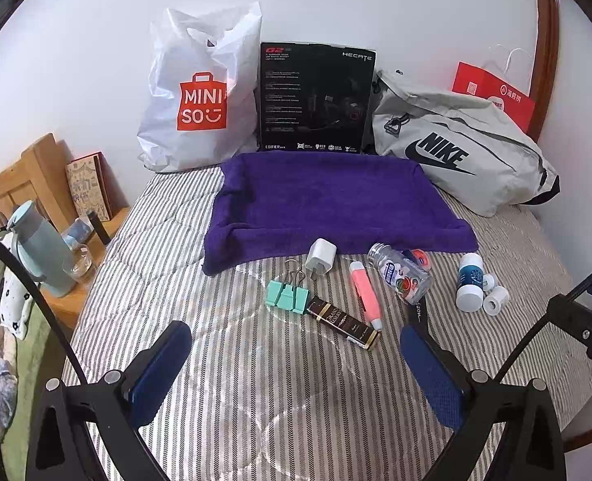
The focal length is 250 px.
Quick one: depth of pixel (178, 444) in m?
The depth is 0.146 m.
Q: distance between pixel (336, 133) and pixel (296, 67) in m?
I get 0.160 m.
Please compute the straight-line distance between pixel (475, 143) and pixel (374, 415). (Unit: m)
0.454 m
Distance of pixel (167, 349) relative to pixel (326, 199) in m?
That's roughly 0.335 m.
